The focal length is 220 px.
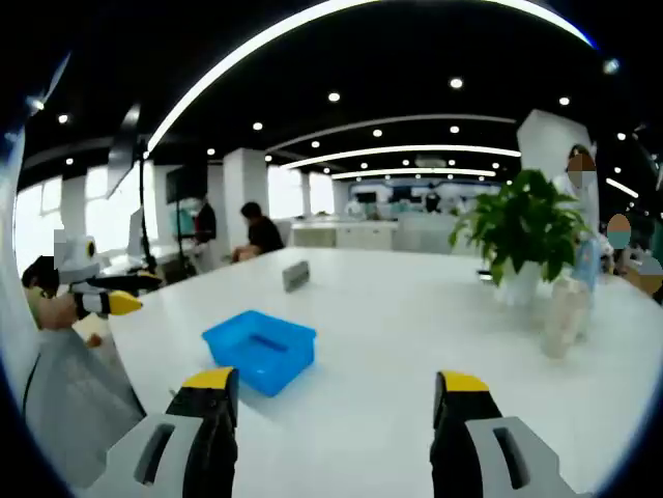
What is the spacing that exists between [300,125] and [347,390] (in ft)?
12.741

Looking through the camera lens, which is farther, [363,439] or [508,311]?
[508,311]

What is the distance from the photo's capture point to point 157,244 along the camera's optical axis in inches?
119.71

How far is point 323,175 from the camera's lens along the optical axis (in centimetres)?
546.7

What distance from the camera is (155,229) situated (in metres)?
2.981

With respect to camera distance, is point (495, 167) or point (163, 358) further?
point (495, 167)

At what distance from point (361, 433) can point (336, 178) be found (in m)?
5.740

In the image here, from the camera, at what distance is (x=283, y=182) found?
4997mm

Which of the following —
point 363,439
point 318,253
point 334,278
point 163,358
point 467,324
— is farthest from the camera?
point 318,253

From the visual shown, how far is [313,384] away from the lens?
0.923 ft

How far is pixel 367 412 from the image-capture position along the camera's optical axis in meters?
0.226

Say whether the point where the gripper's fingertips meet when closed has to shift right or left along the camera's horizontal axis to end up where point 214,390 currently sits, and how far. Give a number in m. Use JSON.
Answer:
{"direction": "left", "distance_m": 0.076}

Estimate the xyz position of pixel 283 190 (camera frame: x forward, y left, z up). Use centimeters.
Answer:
(502.3, 124.1, 179.1)

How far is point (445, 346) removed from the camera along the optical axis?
1.115 feet

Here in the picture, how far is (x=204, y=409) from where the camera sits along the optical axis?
0.269ft

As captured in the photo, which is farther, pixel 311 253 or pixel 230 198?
pixel 230 198

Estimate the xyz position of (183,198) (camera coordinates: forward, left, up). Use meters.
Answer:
(1.570, 1.345, 0.588)

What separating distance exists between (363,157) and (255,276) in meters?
4.908

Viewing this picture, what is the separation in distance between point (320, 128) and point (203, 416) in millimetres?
4069

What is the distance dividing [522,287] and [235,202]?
4035 mm

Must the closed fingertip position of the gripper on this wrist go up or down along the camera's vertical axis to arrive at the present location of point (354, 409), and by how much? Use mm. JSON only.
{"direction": "down", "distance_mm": 119}

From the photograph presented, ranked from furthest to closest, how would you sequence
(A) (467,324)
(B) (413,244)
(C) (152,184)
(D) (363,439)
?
(C) (152,184)
(B) (413,244)
(A) (467,324)
(D) (363,439)

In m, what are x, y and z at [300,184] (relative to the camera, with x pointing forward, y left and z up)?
(5.487, 0.887, 2.112)

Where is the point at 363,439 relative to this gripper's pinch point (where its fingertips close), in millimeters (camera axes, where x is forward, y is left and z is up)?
(60, -27, -131)

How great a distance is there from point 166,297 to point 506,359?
0.941 metres

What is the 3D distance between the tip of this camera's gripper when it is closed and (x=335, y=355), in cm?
24.1

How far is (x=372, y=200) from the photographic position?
4.755 m
